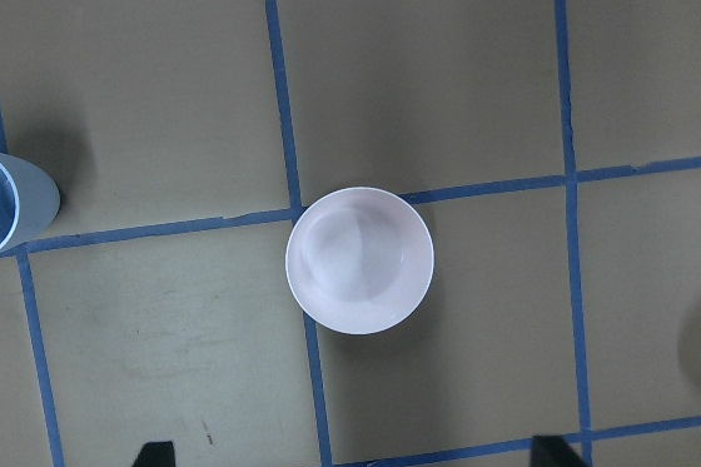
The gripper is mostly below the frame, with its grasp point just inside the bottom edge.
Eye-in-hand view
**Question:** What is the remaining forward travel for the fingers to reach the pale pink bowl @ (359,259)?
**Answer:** ~34.8 centimetres

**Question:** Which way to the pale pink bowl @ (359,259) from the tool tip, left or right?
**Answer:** right

